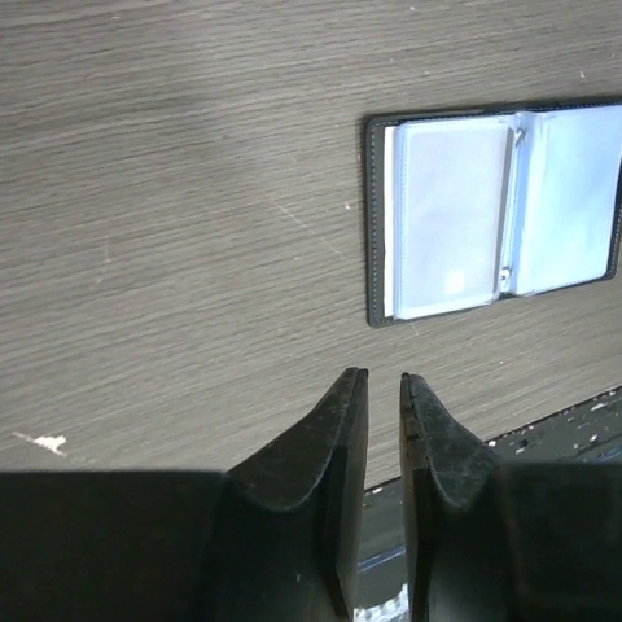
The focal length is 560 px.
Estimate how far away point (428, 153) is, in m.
0.250
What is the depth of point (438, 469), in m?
0.080
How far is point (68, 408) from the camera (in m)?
0.239
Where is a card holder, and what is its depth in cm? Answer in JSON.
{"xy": [498, 182], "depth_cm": 26.8}
